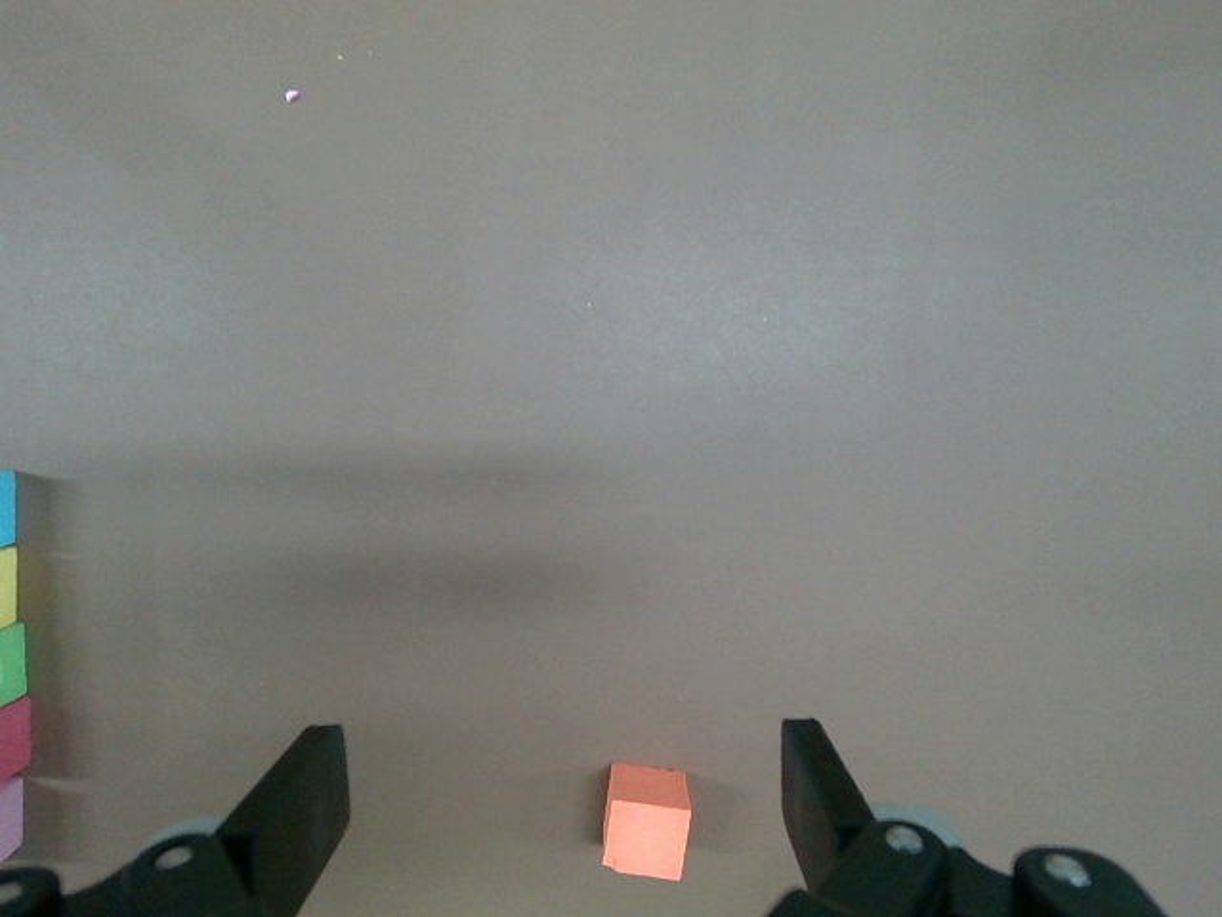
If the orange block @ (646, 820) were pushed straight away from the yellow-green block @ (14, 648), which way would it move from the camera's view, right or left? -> right
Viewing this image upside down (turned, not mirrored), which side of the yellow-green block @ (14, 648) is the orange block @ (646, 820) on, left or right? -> left
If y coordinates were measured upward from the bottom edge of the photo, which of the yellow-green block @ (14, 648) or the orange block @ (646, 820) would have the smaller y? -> the orange block
